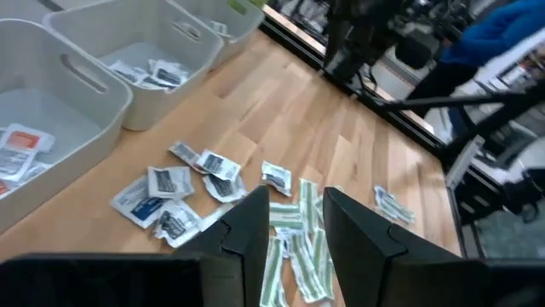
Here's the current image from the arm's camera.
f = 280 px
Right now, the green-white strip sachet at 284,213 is 278 millimetres from the gripper tips.
